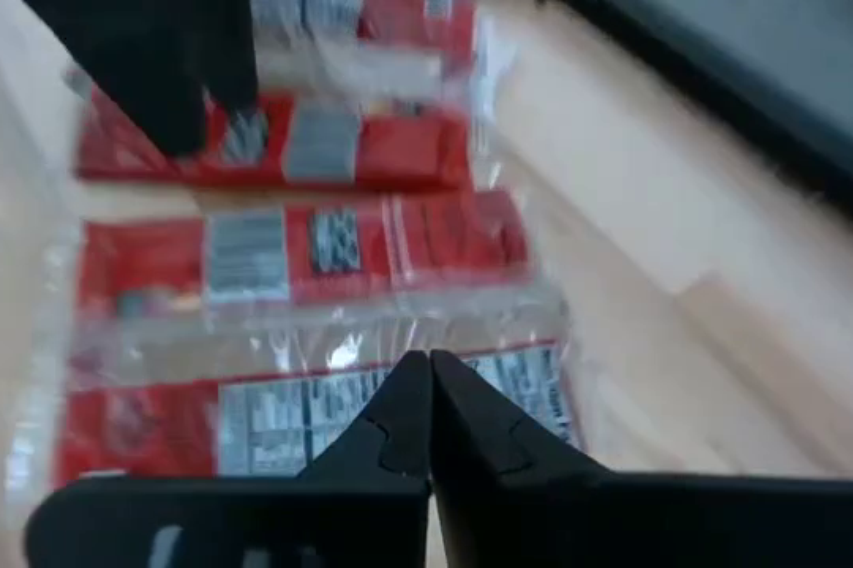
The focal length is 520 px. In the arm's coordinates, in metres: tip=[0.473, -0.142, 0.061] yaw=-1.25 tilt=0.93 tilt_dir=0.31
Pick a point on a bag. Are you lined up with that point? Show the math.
Bag: at (324, 401)
Spot straight below the gripper: (405, 453)
Offset right in the image ~ -0.026 m
Offset up in the image ~ 0.012 m
Image right, in the arm's axes = (cos(yaw), sin(yaw)) = (cos(-1.25), sin(-1.25)) = (0.315, -0.949)
Image up, in the arm's axes = (-sin(yaw), cos(yaw)) = (0.949, 0.315)
Move = offset right * image right + offset up * image up = -0.026 * (0.315, -0.949) + 0.012 * (0.949, 0.315) = (0.003, 0.028) m
Goal = tip + move = (0.473, -0.142) + (0.003, 0.028) = (0.476, -0.114) m
Length of the move = sqrt(0.003**2 + 0.028**2) = 0.028 m
Lined up (within 0.02 m)? 0.028 >= 0.02, so no
